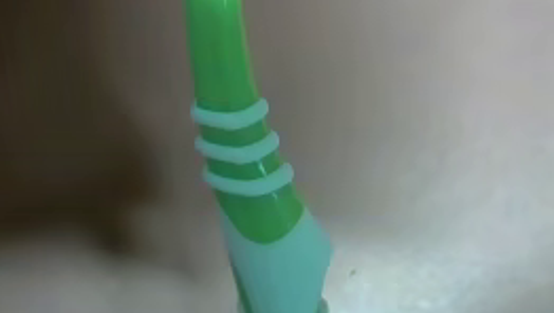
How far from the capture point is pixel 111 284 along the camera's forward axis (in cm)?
14.6

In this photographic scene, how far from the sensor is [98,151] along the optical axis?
14.4cm

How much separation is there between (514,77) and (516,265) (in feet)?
0.14

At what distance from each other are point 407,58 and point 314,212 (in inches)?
1.51

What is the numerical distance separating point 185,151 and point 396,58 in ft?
0.16

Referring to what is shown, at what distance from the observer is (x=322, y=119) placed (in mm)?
148

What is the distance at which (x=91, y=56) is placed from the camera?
5.64 inches

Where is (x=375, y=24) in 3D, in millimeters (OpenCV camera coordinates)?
(21, -27, 148)

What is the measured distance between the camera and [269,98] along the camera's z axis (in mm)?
147

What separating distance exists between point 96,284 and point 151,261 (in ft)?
0.04

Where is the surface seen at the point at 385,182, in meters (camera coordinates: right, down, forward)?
(0.024, 0.006, 0.150)

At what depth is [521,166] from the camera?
0.501ft

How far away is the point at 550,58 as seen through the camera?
15.2cm

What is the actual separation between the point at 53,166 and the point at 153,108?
24 millimetres

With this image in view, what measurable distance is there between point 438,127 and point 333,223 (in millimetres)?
31

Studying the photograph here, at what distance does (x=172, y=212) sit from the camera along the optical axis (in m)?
0.15

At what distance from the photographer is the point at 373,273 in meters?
0.15

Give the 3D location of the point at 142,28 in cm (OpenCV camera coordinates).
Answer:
(-2.8, -2.6, 14.4)
